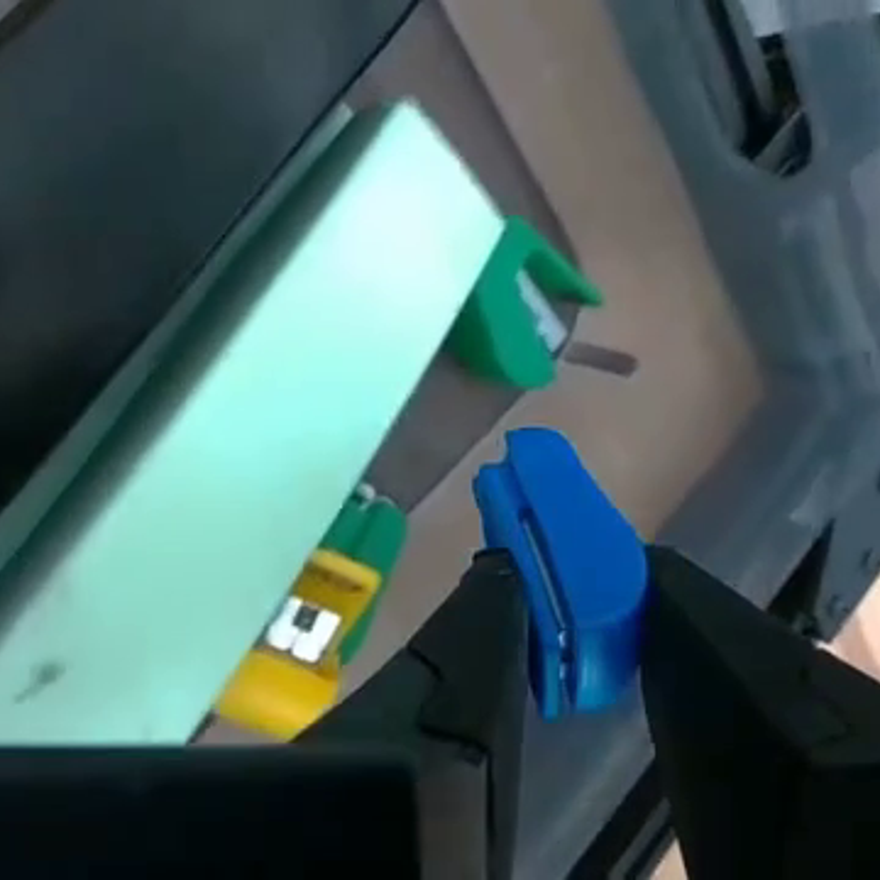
From where the picture was taken, the small blue stapler is about 98mm away.
The real width of the small blue stapler is roughly 16mm.
